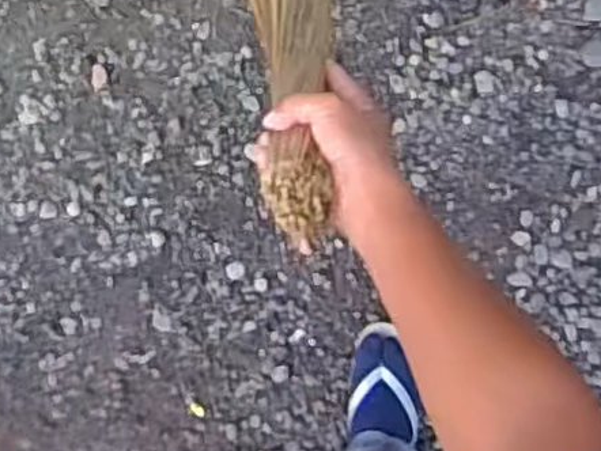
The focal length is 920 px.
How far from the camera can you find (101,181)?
4.114 feet

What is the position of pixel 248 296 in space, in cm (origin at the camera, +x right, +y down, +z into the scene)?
(-6.7, 9.3, 126.2)

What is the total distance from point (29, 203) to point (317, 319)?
1.338 feet

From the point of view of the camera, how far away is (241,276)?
1262 millimetres

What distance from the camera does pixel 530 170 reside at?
4.070 ft

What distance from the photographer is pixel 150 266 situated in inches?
49.85

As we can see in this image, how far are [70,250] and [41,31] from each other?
0.291m

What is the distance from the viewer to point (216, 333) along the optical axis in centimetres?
126.9

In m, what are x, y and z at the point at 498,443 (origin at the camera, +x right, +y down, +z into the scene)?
(0.090, 0.098, 0.420)

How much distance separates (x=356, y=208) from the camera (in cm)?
56.1

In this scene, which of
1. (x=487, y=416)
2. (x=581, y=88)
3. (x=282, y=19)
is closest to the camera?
(x=487, y=416)

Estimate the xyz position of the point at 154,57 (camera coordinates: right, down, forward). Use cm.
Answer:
(-19.3, -22.6, 124.9)

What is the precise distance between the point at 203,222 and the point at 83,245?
0.157 meters

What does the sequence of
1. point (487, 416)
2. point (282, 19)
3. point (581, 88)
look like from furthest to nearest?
point (581, 88) > point (282, 19) > point (487, 416)

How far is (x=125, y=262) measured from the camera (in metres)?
1.266

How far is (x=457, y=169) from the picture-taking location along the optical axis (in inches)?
48.78

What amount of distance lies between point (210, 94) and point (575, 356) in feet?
2.012

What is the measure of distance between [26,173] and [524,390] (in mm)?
969

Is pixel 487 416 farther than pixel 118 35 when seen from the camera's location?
No

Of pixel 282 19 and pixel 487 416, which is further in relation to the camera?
pixel 282 19

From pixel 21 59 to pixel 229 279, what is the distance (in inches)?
15.73

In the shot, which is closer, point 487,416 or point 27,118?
point 487,416

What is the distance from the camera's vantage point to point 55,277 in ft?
4.168
